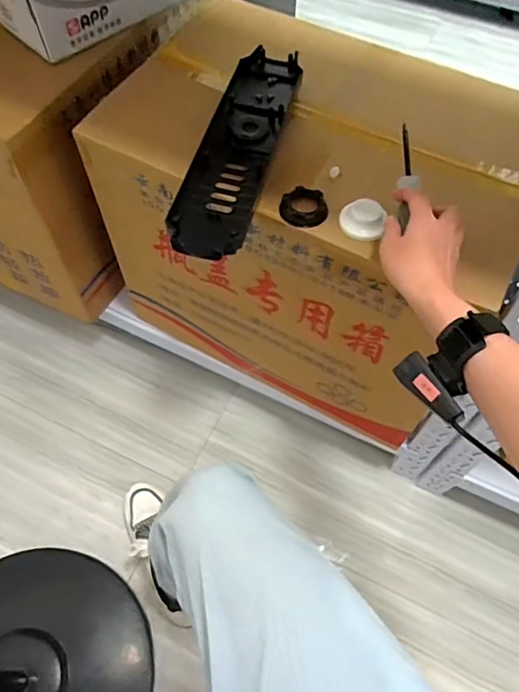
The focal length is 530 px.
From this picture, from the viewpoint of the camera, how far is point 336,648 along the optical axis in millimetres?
447

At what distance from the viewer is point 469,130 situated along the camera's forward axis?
71.1cm

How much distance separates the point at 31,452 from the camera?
110.6 centimetres

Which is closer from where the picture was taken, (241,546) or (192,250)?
(241,546)

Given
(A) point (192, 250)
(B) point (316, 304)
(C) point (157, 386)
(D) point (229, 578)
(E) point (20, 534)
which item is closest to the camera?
(D) point (229, 578)

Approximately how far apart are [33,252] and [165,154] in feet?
1.234

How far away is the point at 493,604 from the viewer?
97.7cm

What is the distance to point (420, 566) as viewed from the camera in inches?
39.40

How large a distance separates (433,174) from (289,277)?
229 mm

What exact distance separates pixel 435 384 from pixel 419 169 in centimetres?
35.5

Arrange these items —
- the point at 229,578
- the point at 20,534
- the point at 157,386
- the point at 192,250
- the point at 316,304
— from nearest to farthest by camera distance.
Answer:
the point at 229,578, the point at 192,250, the point at 316,304, the point at 20,534, the point at 157,386

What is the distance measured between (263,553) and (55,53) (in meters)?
0.739

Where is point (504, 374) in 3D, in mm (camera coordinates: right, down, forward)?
(187, 22, 406)

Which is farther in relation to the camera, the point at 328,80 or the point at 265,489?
the point at 265,489

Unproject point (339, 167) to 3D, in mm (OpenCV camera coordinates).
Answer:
(101, -225, 668)

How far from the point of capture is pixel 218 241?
591mm

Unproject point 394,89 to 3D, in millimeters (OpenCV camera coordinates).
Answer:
(188, -357, 739)

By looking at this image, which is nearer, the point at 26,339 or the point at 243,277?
the point at 243,277

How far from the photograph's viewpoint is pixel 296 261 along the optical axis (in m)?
0.674

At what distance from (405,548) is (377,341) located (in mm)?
509

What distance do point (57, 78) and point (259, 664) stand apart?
79.2cm

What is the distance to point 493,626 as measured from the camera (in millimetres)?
956

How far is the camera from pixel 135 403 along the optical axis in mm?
1164
